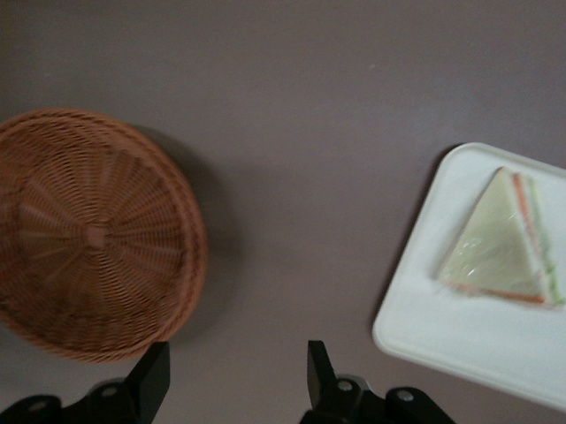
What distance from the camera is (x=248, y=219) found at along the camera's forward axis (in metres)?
0.41

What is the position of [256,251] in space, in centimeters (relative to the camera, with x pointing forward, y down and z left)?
(41.9, 4.3, 3.6)

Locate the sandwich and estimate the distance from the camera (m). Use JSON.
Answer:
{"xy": [499, 247], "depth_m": 0.392}

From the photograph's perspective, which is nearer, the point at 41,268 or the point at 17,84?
the point at 17,84

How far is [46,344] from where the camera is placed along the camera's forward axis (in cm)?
40.8

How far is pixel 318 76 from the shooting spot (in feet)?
1.23

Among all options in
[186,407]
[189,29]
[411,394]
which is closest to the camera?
[411,394]

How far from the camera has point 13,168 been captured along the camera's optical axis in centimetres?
39.0

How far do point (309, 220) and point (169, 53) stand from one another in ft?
0.81

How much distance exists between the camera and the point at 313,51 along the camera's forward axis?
1.210 ft

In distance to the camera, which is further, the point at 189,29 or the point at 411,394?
the point at 189,29

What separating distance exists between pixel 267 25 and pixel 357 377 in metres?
0.44

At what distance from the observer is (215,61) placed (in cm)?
37.9

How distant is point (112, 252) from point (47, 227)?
0.283 feet

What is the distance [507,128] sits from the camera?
369 mm

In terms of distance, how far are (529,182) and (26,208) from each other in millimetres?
587

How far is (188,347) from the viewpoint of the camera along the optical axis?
0.45m

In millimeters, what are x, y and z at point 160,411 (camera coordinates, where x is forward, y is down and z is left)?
(479, 274, 175)

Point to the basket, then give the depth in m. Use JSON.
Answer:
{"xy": [89, 234], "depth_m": 0.416}
